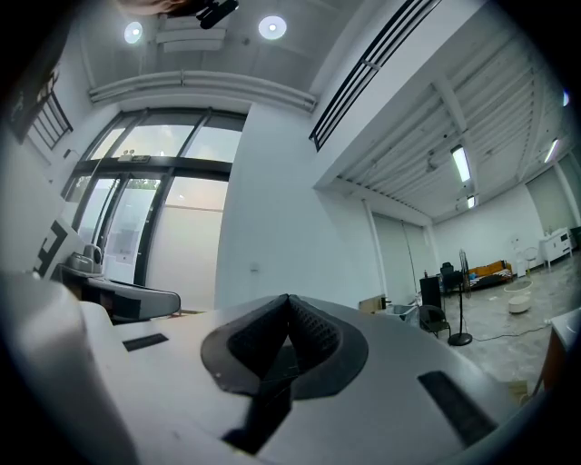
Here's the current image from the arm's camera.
Let me know whether the spot at pixel (x=318, y=238) is farther from the camera than 3 m. Return a boolean.
false
Please tell me whether the spot at pixel (x=343, y=231) or the spot at pixel (x=238, y=286) is farther from the camera.
the spot at pixel (x=343, y=231)
Could you estimate how far the spot at pixel (x=403, y=301) is from the camera? Round it.
2.2 m
Please tell me the depth of the spot at pixel (x=274, y=127) as seen from the camera. Round it.
2.2 m
Is the spot at pixel (x=395, y=242) in front of the spot at pixel (x=222, y=124), as seen from the camera? Return a boolean.
false
